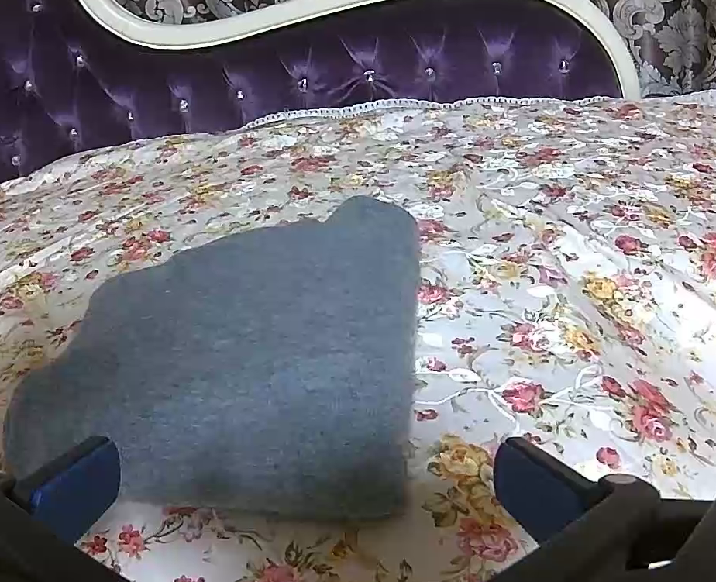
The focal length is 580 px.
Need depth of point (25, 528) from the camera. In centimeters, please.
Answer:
~6.7 cm.
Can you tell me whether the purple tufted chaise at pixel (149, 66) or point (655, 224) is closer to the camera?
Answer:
Point (655, 224).
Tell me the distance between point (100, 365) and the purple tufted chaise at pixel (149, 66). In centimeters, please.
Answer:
~66.0 cm.
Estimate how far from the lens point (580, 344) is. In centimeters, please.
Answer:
~30.9 cm.
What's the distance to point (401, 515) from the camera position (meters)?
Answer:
~0.230 m.
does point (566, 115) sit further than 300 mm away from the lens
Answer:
Yep.
